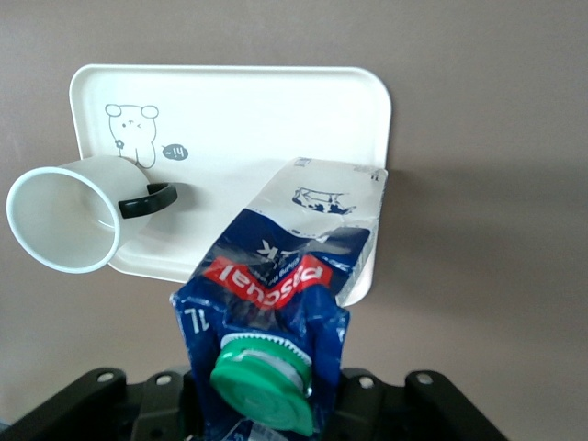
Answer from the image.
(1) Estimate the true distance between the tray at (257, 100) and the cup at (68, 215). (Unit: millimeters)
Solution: That's roughly 217 mm.
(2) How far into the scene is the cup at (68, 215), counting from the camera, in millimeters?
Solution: 345 mm.
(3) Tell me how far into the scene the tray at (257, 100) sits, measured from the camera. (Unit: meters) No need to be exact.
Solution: It's 0.31 m away.
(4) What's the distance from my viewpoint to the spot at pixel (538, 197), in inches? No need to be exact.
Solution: Looks like 12 in.
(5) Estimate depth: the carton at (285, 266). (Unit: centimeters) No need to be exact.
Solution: The camera is 13 cm from the carton at (285, 266).
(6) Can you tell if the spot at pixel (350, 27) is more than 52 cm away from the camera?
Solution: No
